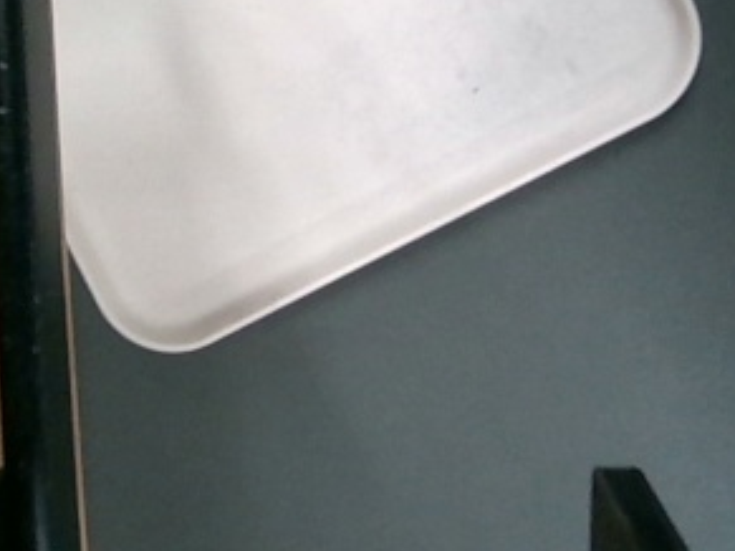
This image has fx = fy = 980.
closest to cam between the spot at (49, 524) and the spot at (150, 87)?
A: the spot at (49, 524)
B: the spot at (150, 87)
A: the spot at (49, 524)

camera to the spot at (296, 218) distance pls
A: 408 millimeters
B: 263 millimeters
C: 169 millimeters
A: 408 millimeters

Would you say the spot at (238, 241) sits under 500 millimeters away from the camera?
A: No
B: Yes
B: Yes

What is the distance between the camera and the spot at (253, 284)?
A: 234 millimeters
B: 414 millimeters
B: 414 millimeters

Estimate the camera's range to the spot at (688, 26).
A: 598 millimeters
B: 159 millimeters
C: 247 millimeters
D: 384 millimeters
D: 384 millimeters

